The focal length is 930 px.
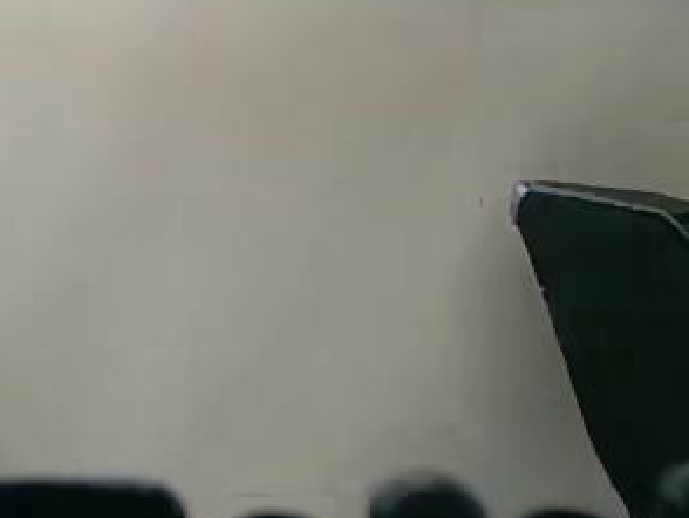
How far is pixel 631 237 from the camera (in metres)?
0.09

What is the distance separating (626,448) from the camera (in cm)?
8.9

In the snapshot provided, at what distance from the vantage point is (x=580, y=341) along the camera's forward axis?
9.6 centimetres

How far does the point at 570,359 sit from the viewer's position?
3.89 inches
